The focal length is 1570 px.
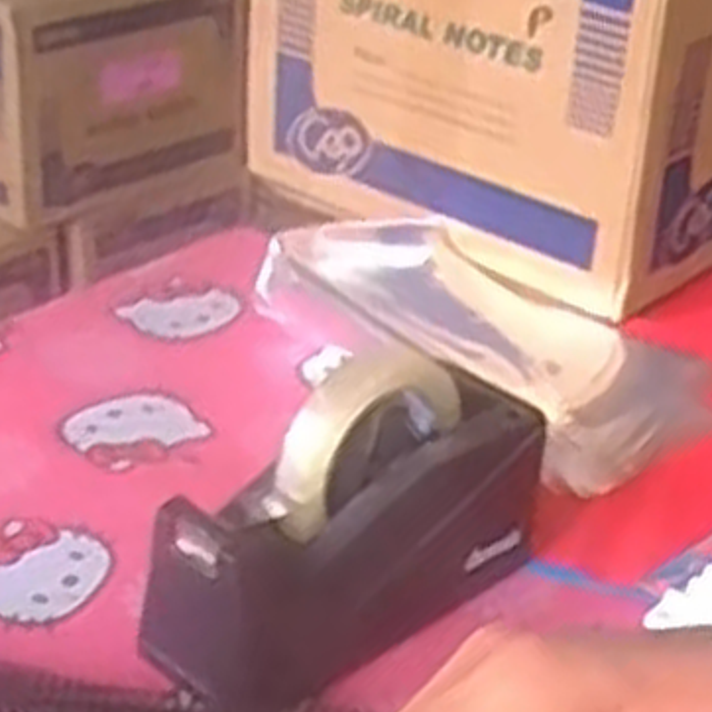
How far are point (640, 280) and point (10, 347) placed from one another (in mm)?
419

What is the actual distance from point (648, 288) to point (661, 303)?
0.01 meters

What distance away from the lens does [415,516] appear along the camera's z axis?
2.399 ft

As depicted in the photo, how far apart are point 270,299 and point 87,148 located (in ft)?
4.87

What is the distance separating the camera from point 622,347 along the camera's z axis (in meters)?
1.09

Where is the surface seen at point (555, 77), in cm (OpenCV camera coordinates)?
(12.9, -17.8, 104.4)

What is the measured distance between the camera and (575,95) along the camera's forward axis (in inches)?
40.88

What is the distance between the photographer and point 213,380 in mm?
992

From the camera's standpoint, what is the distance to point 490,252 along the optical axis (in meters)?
1.14

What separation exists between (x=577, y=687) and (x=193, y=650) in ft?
1.39

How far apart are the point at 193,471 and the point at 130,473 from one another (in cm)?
3.6

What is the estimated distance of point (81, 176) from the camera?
7.971 feet

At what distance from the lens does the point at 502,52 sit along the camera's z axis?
1071 mm

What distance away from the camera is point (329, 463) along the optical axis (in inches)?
28.30

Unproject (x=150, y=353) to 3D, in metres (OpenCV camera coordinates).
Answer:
(-0.132, -0.001, 1.014)

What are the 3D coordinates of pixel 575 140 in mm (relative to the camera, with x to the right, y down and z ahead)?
(142, -138, 1044)

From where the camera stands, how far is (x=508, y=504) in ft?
2.51
